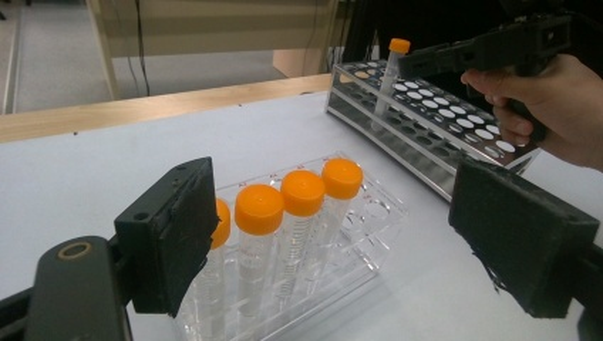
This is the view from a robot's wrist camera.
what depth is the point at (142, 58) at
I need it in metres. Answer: I'd say 1.37 m.
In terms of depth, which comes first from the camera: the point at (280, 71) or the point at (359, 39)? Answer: The point at (359, 39) is closer to the camera.
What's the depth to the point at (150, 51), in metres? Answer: The camera is 1.38 m from the point at (150, 51).
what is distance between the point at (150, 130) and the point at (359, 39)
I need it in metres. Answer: It comes to 1.37 m.
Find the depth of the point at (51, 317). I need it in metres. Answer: I'd estimate 0.05 m.
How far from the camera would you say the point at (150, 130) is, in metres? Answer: That's 0.36 m.
